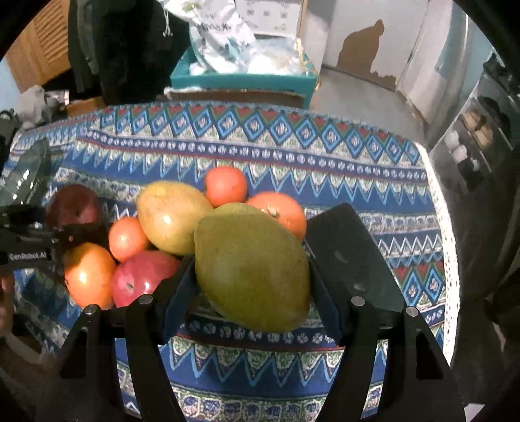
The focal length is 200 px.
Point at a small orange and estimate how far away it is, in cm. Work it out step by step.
Position in the image: (226, 183)
Opposite edges: (205, 189), (246, 181)
Size in the image = √((246 - 205)² + (189 - 181)²) = 42 px
True size ≈ 4.0 cm
Depth = focal length × true size / size in the image = 200 × 4.0 / 42 = 19.0 cm
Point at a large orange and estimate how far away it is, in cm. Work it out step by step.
Position in the image: (279, 205)
Opposite edges: (258, 193), (306, 226)
Size in the image = √((306 - 258)² + (226 - 193)²) = 58 px
True size ≈ 5.1 cm
Depth = focal length × true size / size in the image = 200 × 5.1 / 58 = 17.6 cm
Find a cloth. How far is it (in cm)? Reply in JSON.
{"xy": [226, 371], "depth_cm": 13.2}
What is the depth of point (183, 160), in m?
0.243
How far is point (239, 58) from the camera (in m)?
0.400
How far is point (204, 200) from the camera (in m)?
0.168
